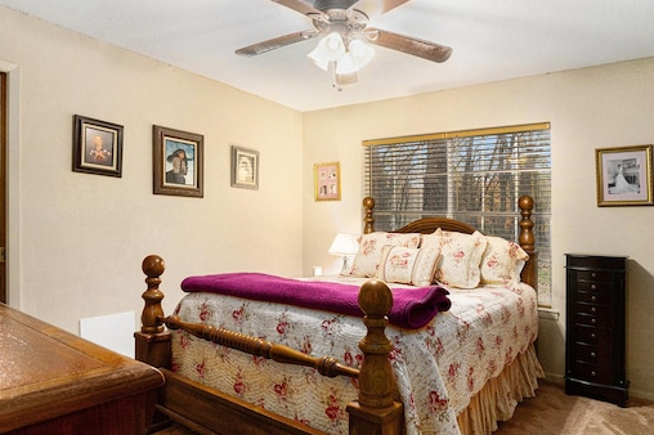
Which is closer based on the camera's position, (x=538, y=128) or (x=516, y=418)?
(x=516, y=418)

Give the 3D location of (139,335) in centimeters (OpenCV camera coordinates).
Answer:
(-104, 66, 248)

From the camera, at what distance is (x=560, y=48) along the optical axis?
9.64ft

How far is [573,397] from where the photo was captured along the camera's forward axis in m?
2.96

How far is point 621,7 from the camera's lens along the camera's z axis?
7.73ft

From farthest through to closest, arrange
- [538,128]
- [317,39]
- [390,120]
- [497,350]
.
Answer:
1. [390,120]
2. [538,128]
3. [317,39]
4. [497,350]

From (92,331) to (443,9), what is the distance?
2.99m

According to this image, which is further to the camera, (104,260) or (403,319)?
(104,260)

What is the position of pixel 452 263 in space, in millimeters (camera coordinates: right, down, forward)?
(929, 337, 3172)

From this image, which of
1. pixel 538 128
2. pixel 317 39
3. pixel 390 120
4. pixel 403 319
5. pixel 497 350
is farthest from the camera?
pixel 390 120

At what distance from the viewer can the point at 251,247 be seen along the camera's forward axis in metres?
4.19

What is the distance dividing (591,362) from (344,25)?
2.73 m

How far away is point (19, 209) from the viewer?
8.62 feet

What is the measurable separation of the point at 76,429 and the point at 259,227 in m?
3.62

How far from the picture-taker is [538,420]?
2.60 metres

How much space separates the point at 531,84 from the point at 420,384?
2.83m

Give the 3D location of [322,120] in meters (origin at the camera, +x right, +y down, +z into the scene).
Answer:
(-0.04, -1.05, 4.70)

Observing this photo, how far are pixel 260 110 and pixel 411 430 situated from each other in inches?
135

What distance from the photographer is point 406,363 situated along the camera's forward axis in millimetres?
1665

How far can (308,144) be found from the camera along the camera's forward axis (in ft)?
15.8

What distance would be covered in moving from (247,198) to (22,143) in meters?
1.87

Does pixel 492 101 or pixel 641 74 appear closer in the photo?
pixel 641 74

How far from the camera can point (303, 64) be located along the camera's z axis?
11.1 ft
